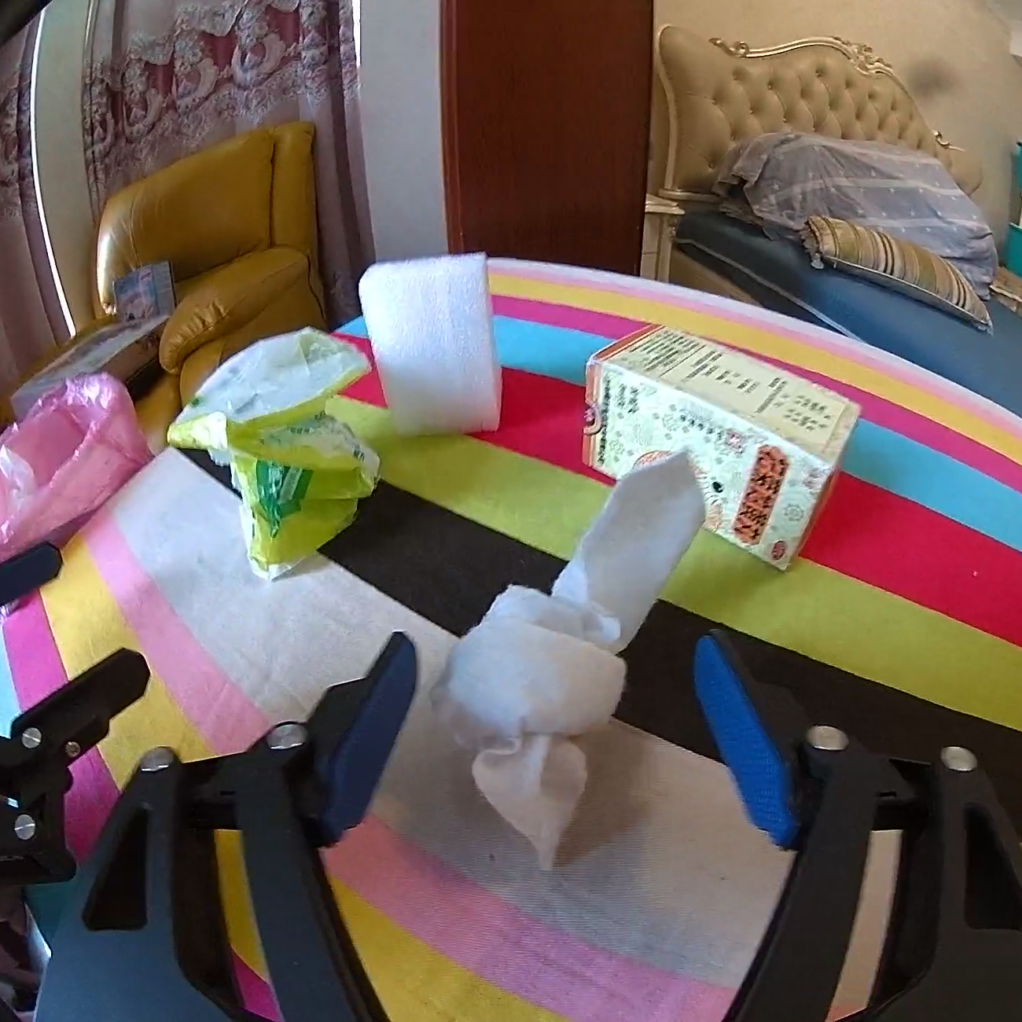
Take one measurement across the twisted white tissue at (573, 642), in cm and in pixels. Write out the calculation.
Real size ≈ 3.6 cm
Endpoints: (490, 606), (626, 666)
Apparent size = sqrt((626 - 490)^2 + (666 - 606)^2) = 149 px
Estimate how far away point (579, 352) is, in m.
0.284
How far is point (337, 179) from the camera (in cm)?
115.2
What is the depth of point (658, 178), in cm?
148.5
